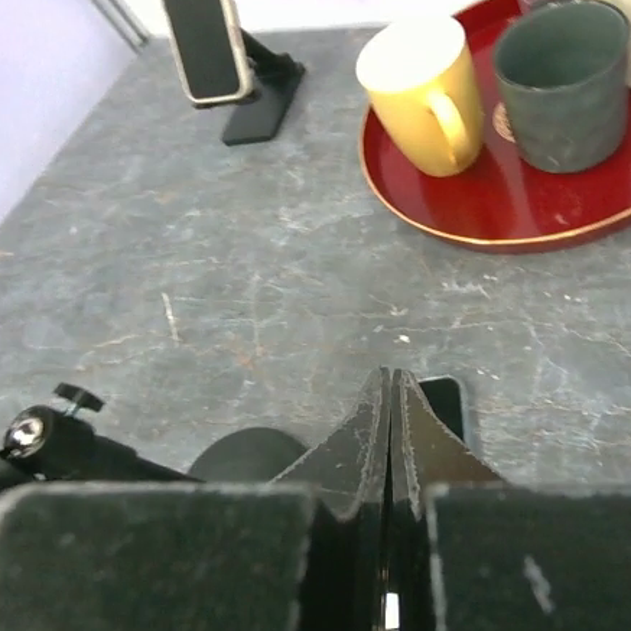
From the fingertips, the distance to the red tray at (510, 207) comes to 0.312 metres.
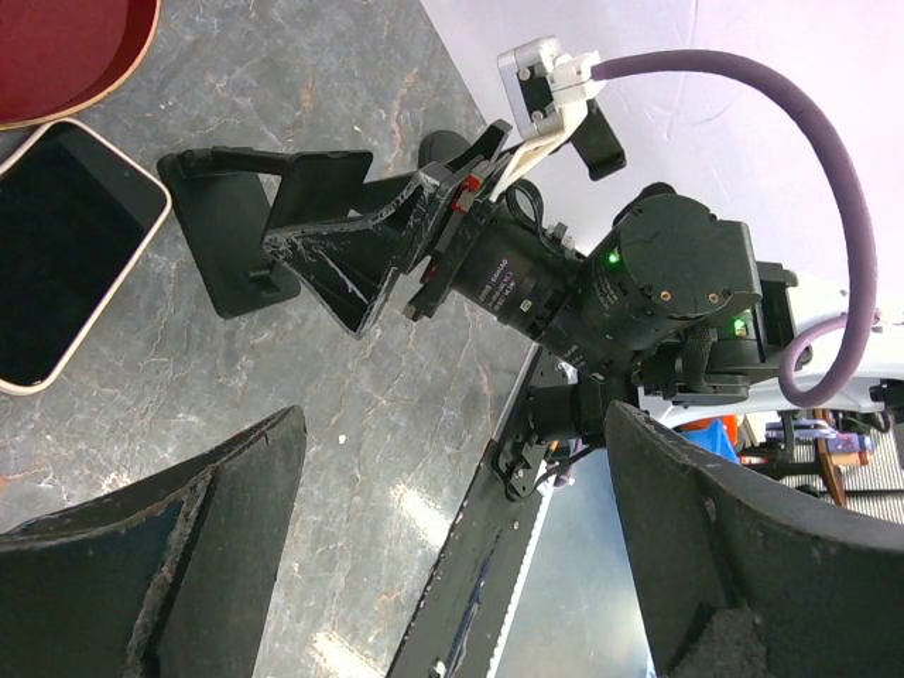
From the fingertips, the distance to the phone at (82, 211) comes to 0.280 metres.
